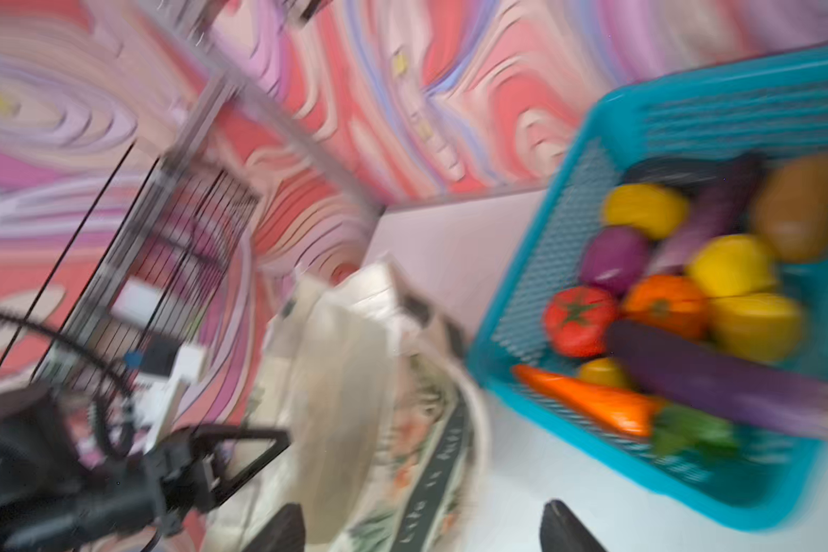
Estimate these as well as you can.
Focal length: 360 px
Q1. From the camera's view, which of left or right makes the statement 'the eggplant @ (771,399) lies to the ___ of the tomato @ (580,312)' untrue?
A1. Left.

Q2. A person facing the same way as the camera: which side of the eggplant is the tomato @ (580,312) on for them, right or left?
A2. Left.

